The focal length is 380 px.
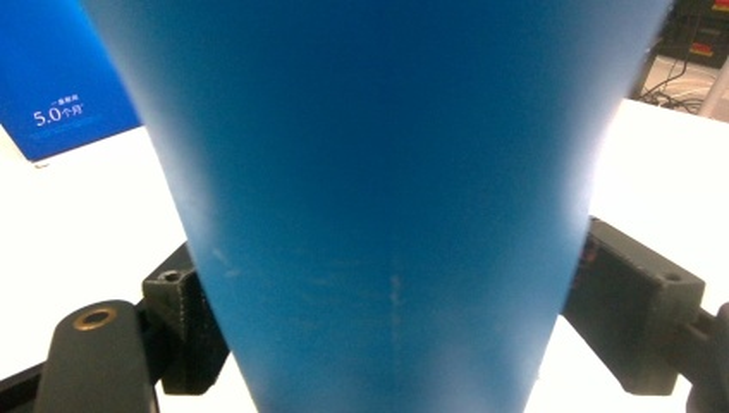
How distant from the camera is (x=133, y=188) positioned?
260mm

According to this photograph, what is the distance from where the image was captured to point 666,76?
1.799 metres

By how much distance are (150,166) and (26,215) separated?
3.13 inches

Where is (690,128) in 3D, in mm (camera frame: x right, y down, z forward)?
(275, -65, 312)

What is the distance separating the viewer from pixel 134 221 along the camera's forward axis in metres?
0.232

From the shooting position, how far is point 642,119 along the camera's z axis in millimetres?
326

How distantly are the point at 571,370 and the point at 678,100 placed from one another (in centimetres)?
202.0

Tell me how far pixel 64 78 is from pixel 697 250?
0.427 metres

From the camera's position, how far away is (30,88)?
0.273 metres

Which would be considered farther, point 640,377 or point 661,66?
point 661,66

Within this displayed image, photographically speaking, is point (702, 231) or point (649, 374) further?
point (702, 231)

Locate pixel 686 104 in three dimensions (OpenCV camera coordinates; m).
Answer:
(1.378, -0.435, 1.584)

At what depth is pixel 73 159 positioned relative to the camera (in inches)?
11.68

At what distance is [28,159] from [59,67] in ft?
0.251

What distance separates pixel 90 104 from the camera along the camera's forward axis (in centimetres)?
30.1

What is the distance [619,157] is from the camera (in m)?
0.259

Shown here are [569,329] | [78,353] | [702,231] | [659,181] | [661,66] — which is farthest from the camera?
[661,66]

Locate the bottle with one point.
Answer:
(379, 198)
